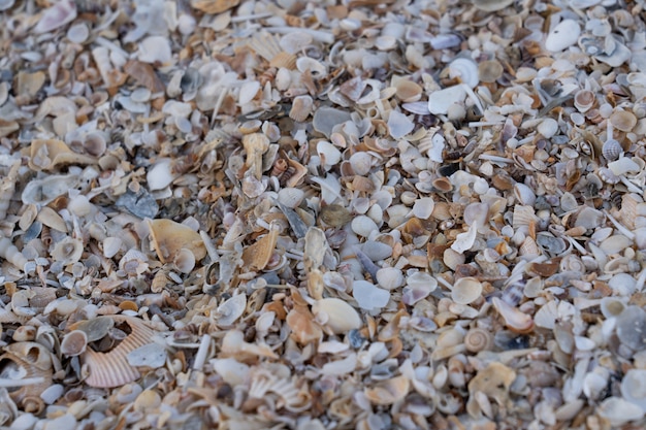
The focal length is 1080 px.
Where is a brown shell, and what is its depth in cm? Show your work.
Location: (117, 357)
Edges: (92, 386), (143, 324)
Size in pixels = sqrt((143 - 92)^2 + (386 - 324)^2) = 80 px
Real size ≈ 2.7 cm
Depth = focal length * real size / size in pixels = 1080 * 2.7 / 80 = 36.5 cm
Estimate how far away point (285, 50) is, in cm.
44.5
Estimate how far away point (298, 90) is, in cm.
42.7
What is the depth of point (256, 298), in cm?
36.6
